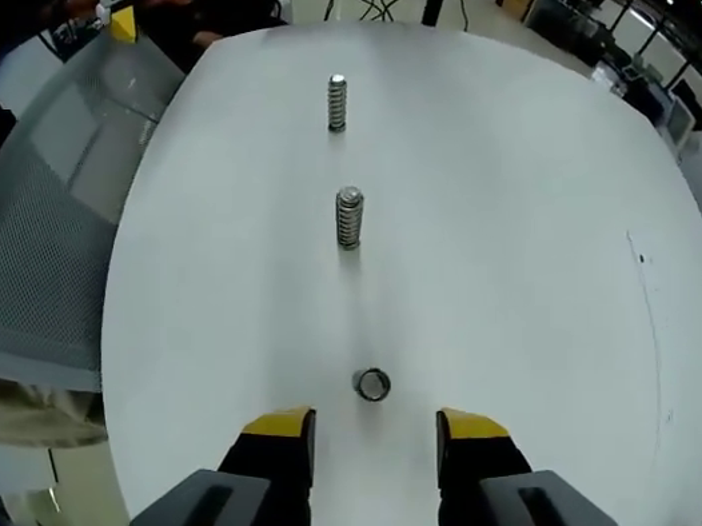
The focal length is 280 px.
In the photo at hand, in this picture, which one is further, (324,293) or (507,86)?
(507,86)

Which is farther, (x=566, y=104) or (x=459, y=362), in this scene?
(x=566, y=104)

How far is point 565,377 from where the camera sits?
0.16 meters

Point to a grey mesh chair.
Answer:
(40, 231)

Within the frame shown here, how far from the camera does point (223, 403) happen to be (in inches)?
6.19

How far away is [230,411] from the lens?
0.15 meters

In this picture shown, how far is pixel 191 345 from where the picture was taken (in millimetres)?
171

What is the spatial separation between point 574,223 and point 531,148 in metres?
0.10

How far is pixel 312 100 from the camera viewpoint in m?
0.26

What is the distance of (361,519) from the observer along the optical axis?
0.13 m

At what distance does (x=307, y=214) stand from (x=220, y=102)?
0.682ft

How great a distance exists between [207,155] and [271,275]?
0.15 metres

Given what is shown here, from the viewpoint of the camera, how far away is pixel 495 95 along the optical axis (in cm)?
29.0

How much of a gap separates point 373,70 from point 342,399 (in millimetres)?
353

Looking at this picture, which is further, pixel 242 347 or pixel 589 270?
pixel 589 270

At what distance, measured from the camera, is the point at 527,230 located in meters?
0.21

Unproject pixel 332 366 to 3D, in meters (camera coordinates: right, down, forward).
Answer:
(-0.012, 0.065, 0.169)

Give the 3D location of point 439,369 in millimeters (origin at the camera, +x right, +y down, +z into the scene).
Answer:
(58, 69, 169)
